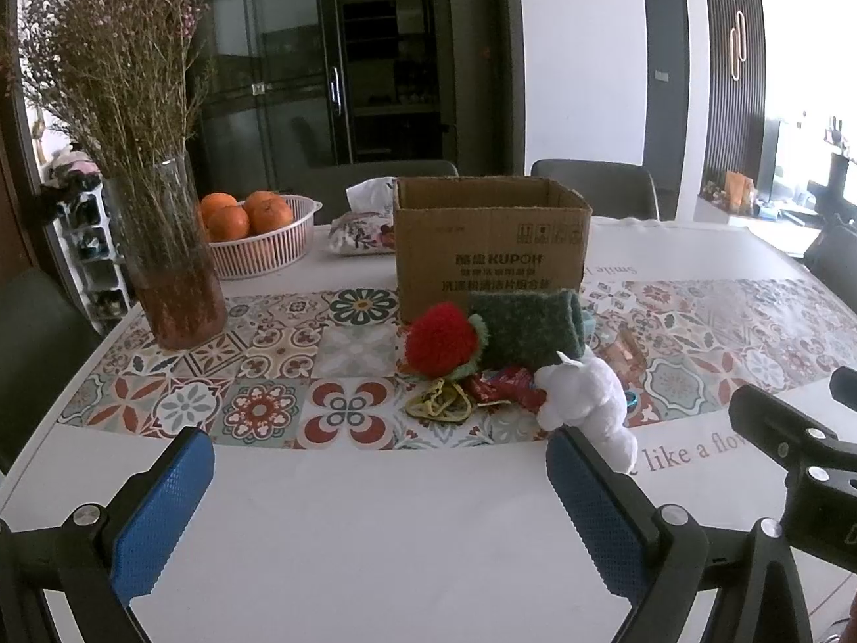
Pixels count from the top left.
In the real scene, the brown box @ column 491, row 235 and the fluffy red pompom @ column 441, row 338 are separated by 140 millimeters, point to point.
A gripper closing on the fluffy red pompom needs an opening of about 73 millimeters.
